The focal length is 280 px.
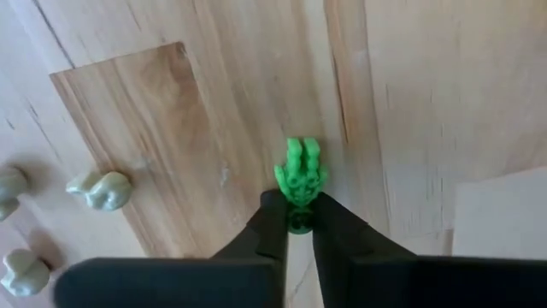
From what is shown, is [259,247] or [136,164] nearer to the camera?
[259,247]

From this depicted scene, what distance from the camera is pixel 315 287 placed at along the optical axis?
131 millimetres

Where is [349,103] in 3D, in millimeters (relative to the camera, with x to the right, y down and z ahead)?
(26, -18, 96)

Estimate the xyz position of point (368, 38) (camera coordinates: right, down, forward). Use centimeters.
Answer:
(3.0, -3.8, 8.8)

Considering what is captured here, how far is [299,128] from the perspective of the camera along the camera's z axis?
0.324 feet

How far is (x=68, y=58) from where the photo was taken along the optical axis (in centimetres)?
8.5

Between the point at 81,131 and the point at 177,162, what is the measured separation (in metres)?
0.03

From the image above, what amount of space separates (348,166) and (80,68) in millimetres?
96

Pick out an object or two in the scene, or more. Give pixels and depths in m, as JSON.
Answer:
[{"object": "green trinket", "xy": [300, 174], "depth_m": 0.100}]

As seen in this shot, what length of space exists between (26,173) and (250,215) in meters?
0.08

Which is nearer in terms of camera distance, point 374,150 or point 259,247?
point 259,247

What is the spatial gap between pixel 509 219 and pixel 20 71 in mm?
196

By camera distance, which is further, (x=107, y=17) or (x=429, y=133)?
(x=429, y=133)

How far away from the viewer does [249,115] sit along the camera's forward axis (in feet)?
0.31

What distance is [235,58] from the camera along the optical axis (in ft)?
0.29

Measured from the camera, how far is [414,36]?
0.09 metres

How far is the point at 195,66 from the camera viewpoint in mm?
88

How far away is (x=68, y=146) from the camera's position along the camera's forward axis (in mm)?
95
